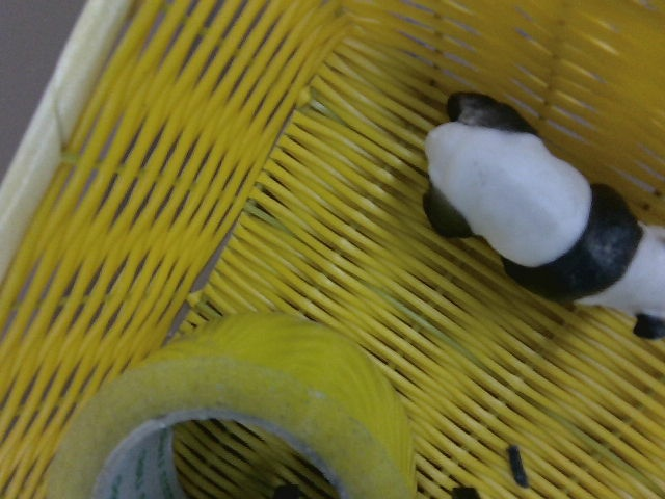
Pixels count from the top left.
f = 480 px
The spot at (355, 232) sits 16.6 cm from the camera.
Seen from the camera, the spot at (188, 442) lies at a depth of 18.9 cm.
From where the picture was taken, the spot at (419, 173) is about 16.3 cm away.
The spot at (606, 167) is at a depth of 14.9 cm.
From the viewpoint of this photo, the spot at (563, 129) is 14.6 cm away.
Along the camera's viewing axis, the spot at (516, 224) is 12.0 cm out.
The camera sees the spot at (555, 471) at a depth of 16.6 cm.
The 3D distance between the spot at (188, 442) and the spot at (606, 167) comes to 17.9 cm.
